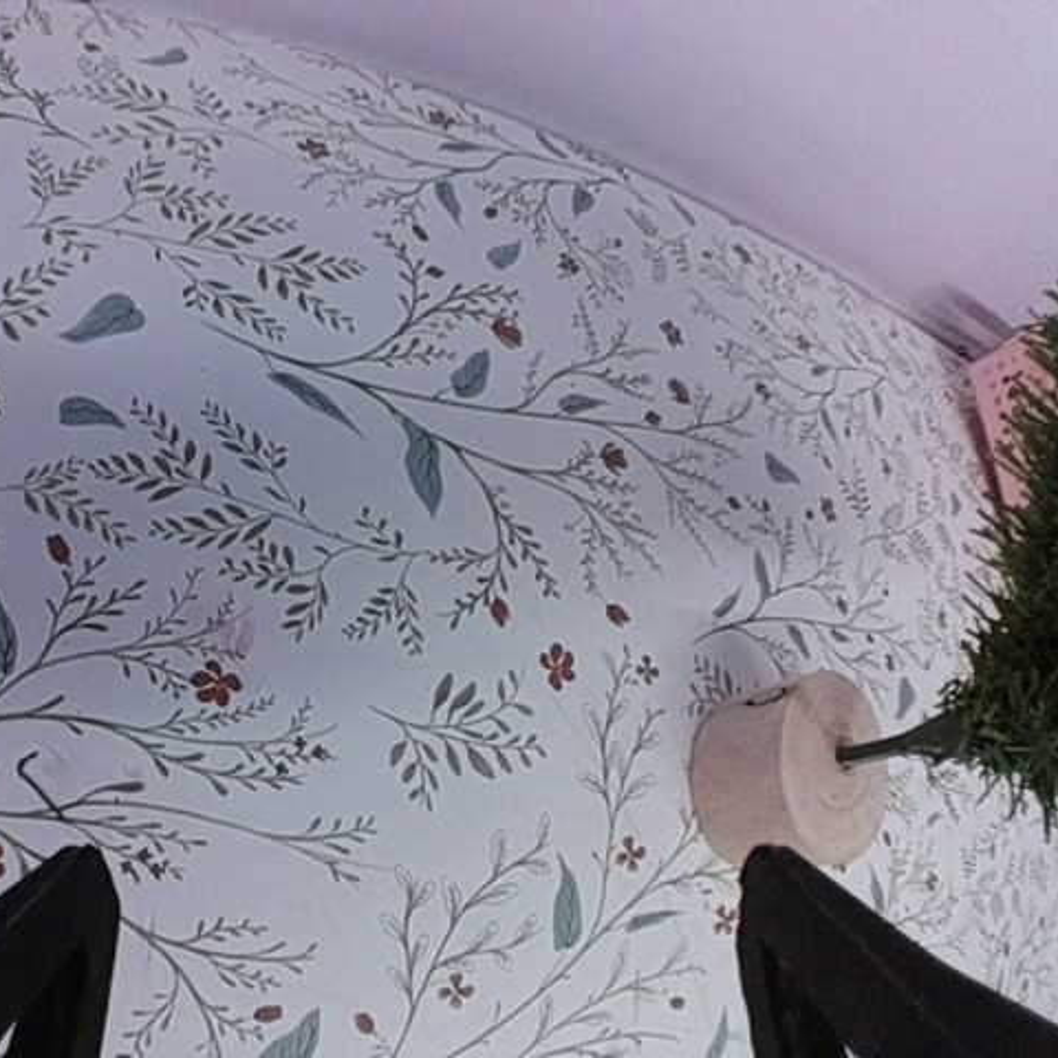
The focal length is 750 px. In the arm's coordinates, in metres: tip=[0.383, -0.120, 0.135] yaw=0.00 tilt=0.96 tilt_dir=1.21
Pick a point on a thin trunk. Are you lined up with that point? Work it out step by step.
Thin trunk: pixel (937, 739)
Spot straight below the gripper: (227, 863)
Offset right in the image ≈ 0.220 m
Offset up in the image ≈ 0.027 m
Image right, in the arm's axes = (cos(yaw), sin(yaw)) = (cos(0.00), sin(0.00)) = (1.000, 0.000)
Image up, in the arm's axes = (-sin(yaw), cos(yaw)) = (0.000, 1.000)
Move = offset right × image right + offset up × image up = 0.220 × (1.000, 0.000) + 0.027 × (0.000, 1.000) = (0.220, 0.027) m
Goal = tip + move = (0.383, -0.120) + (0.220, 0.027) = (0.603, -0.093) m
Length of the move = √(0.220² + 0.027²) = 0.222 m
Lined up (within 0.02 m)? 0.222 ≥ 0.02, so no
